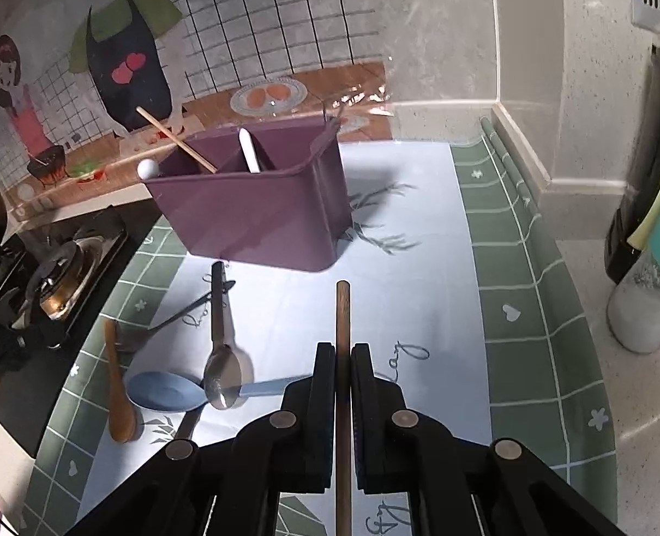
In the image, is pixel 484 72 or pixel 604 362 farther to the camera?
pixel 484 72

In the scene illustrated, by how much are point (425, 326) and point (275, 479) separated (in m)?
0.191

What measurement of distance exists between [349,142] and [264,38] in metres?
0.190

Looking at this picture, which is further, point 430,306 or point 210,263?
point 210,263

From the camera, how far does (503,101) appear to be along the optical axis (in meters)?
0.345

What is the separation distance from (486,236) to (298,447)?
26.4 centimetres

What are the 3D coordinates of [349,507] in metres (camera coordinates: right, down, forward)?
(0.006, 0.087, 0.099)

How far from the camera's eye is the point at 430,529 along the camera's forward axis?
0.041m

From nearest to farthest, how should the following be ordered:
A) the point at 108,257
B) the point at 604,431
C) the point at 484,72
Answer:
the point at 604,431 → the point at 484,72 → the point at 108,257

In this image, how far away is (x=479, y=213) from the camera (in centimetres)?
30.1

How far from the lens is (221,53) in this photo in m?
0.378

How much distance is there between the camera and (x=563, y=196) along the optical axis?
0.229 metres

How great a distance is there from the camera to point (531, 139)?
0.269 meters

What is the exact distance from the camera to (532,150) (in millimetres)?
269

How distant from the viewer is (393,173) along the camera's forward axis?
0.379 m

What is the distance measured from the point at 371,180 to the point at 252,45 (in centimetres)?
24.8

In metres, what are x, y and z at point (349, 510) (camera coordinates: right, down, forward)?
(0.006, 0.088, 0.099)

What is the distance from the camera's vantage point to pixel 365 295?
0.266m

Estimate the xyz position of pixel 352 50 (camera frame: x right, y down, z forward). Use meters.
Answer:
(0.026, -0.274, 0.358)

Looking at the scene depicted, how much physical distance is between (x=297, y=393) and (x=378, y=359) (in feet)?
0.474

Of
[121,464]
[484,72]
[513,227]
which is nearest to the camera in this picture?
[121,464]

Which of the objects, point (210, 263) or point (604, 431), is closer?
point (604, 431)

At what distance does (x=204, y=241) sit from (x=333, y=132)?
167mm
